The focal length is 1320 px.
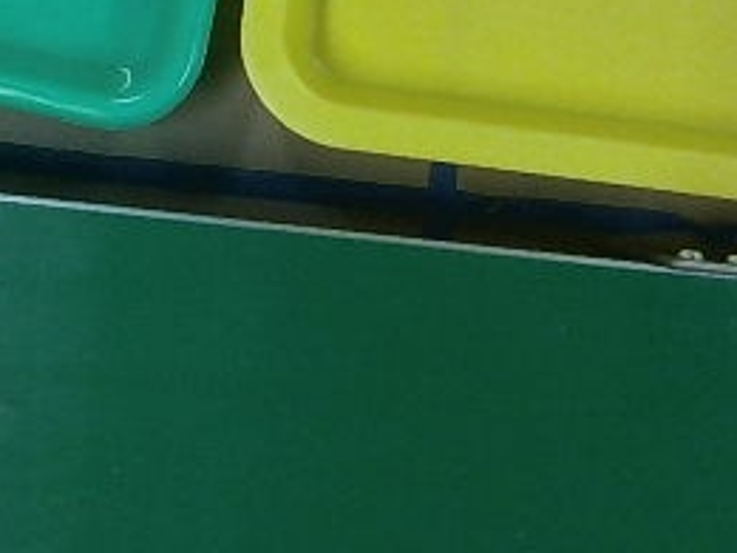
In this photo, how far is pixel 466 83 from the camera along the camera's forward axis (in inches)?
17.78

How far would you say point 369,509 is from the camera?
0.395 metres

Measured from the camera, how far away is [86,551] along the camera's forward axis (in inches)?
15.34

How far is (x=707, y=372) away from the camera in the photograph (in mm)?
399

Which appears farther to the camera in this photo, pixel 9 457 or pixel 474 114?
pixel 474 114

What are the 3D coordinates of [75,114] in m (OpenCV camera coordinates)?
(-0.094, -0.051, 0.414)

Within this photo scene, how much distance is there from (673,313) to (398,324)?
81mm

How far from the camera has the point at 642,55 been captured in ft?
1.494

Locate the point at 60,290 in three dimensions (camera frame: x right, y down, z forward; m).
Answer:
(-0.090, 0.004, 0.382)

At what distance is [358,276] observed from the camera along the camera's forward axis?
15.30 inches

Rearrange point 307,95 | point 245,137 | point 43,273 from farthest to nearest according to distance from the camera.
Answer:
1. point 245,137
2. point 307,95
3. point 43,273

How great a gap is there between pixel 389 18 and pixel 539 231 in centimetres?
9.0

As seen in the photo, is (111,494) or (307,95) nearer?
(111,494)

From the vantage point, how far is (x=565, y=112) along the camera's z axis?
455mm

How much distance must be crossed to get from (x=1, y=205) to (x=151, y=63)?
2.94 inches

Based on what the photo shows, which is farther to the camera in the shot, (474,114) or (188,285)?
(474,114)

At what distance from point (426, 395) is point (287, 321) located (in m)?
0.046

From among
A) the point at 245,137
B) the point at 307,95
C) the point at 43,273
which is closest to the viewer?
the point at 43,273

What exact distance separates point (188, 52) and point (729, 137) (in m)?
0.188

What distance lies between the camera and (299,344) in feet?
1.277

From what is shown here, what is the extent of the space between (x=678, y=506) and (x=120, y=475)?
16.4 cm

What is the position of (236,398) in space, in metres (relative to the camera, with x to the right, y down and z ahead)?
(-0.039, 0.035, 0.389)

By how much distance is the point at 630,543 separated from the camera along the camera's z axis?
40.2 centimetres
